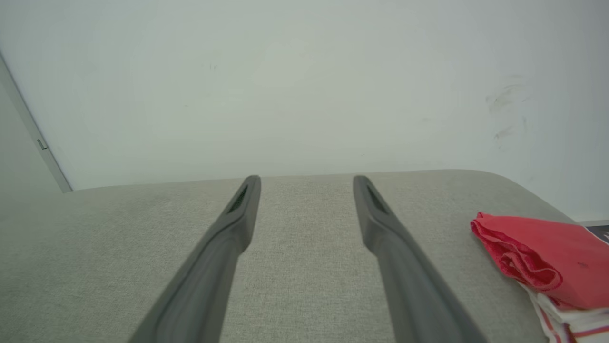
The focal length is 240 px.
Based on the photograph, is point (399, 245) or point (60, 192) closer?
point (399, 245)

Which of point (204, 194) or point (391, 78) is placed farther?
point (391, 78)

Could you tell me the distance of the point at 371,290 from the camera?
0.239 meters

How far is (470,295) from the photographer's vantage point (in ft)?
0.740

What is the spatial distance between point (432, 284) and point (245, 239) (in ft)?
0.198

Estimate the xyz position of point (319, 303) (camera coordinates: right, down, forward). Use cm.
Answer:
(1.7, 13.4, 23.1)

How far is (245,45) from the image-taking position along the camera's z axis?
1.907ft

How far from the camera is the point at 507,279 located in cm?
23.5

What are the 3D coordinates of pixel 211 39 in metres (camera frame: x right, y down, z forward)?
(-0.232, -0.329, 0.584)

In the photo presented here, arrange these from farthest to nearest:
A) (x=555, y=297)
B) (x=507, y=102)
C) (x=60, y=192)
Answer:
(x=60, y=192) > (x=507, y=102) > (x=555, y=297)

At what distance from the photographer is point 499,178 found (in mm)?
451

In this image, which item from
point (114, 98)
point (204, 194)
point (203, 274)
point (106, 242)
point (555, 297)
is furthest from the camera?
point (114, 98)

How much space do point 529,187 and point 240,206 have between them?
88.2cm

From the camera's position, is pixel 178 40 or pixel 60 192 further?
pixel 60 192

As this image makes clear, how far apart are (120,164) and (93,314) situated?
0.681m

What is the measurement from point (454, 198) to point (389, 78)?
0.339 meters

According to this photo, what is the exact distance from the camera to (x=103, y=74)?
2.124 feet

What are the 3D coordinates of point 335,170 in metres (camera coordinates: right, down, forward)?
(0.096, 0.003, 0.688)

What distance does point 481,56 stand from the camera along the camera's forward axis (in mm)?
536

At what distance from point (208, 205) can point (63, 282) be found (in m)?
0.212

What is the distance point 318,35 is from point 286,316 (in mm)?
571

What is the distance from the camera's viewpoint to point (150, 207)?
434mm

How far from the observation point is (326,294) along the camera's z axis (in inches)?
9.40
